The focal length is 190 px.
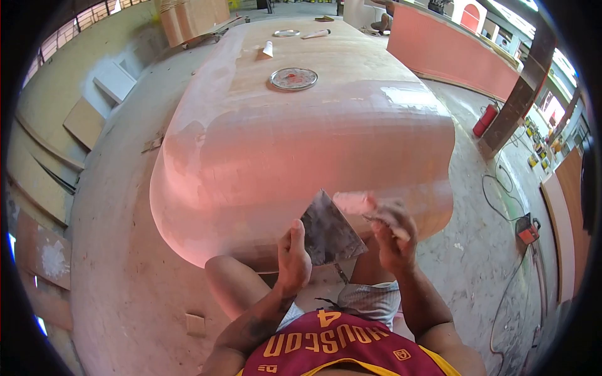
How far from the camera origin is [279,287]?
11.89 inches

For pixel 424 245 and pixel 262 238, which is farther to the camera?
pixel 424 245

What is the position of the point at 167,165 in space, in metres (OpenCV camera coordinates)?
(-0.392, -0.058, 0.461)

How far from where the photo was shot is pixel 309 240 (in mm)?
337

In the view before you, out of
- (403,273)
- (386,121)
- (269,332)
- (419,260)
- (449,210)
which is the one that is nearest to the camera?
(403,273)

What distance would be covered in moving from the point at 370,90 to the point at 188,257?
0.78 metres

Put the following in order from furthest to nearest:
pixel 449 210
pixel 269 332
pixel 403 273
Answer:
pixel 449 210 → pixel 269 332 → pixel 403 273

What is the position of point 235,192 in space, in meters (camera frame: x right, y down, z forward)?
(-0.179, 0.020, 0.499)

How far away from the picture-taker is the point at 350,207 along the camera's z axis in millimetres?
244

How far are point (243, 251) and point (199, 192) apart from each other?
0.687 ft

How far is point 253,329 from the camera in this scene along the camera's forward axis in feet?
0.90

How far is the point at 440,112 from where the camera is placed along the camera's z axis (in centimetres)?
49.9

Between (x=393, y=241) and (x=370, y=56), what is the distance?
819 millimetres

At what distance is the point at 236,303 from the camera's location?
0.37m

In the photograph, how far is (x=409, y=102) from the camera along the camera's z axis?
50.8 centimetres

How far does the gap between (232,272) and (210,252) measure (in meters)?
0.13

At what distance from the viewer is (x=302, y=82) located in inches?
20.96

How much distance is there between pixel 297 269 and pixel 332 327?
0.18 metres

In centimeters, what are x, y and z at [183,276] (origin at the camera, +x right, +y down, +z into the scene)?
(-60.0, 46.1, 76.0)

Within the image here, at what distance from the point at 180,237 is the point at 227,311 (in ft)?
0.91

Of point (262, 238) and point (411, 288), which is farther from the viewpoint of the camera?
point (262, 238)

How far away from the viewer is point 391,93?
1.732 ft

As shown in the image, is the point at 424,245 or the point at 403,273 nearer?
the point at 403,273
